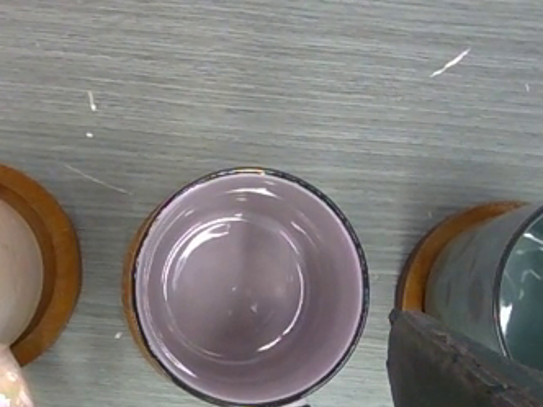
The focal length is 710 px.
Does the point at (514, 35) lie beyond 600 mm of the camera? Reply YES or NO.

NO

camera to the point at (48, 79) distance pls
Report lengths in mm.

Approximately 353 mm

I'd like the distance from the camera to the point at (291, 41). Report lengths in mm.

Approximately 373 mm

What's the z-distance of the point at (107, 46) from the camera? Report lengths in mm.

Approximately 359 mm

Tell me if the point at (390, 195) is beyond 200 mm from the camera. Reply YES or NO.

YES

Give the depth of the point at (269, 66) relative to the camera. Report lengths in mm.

Approximately 369 mm

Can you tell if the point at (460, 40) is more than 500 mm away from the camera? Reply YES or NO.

NO

